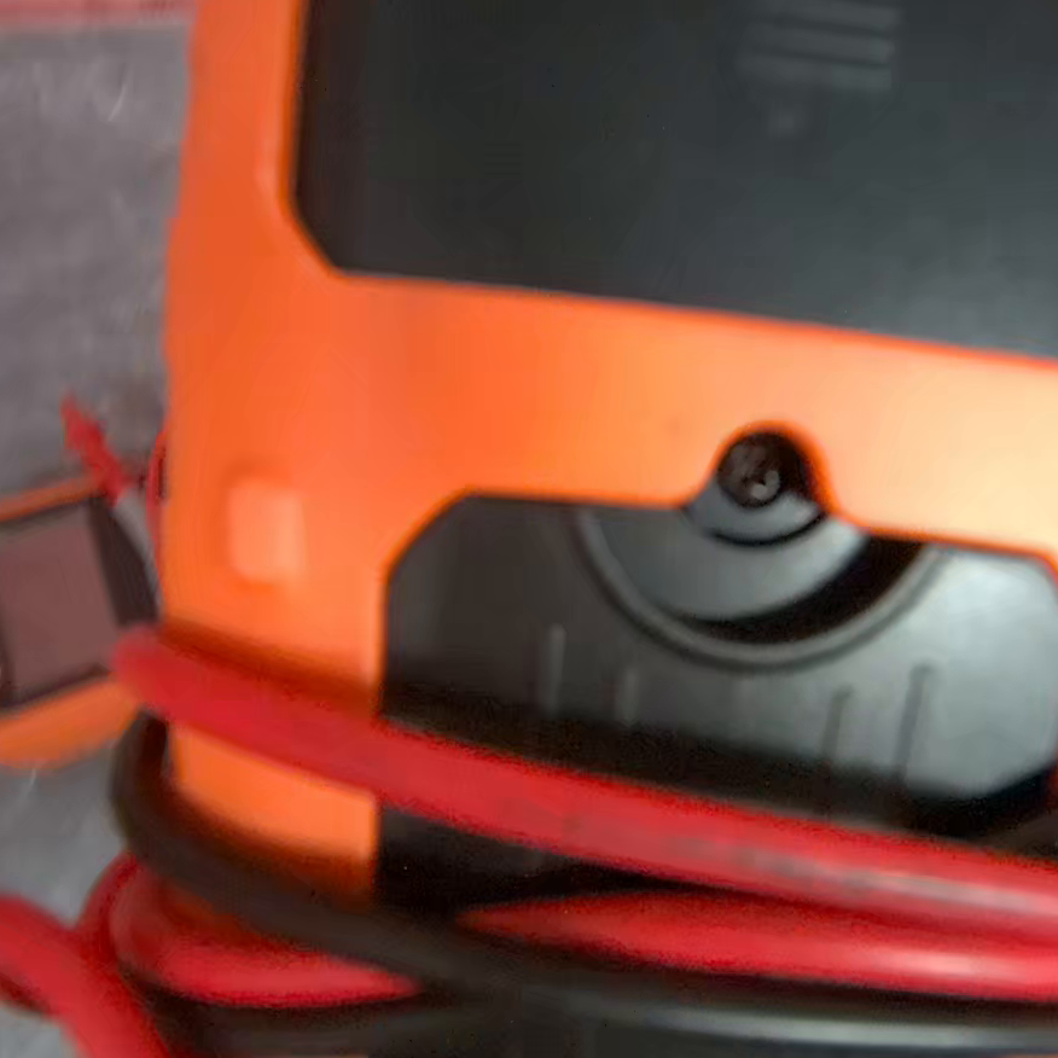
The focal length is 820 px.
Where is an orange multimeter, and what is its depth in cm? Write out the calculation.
Position in the image: (40, 567)
Edge pixels: (10, 500), (87, 754)
Apparent size = sqrt((87 - 10)^2 + (754 - 500)^2) = 265 px
Actual size: about 8.5 cm
Depth = focal length * actual size / apparent size = 820 * 8.5 / 265 = 26.3 cm
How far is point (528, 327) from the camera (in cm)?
4.9
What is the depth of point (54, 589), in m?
0.26
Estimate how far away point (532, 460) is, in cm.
5.0
